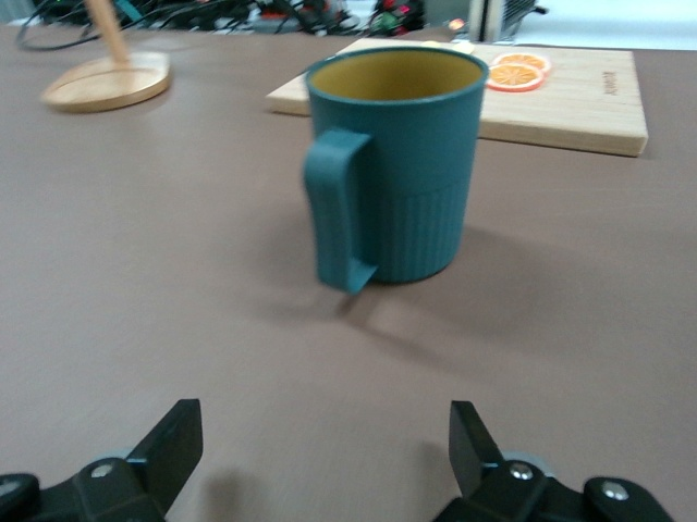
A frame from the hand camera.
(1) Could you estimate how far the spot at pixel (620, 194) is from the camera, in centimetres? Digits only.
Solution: 27.6
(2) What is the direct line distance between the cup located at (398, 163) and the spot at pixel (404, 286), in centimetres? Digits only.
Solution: 7.1
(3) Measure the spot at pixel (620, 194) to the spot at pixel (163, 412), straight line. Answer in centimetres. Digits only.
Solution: 29.5
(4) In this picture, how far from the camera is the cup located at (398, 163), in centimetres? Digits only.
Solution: 17.5
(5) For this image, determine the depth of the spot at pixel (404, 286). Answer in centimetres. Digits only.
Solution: 22.1
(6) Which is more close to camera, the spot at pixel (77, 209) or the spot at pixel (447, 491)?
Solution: spot at pixel (447, 491)
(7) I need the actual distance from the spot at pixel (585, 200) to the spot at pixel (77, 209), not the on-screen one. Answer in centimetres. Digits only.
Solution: 35.0
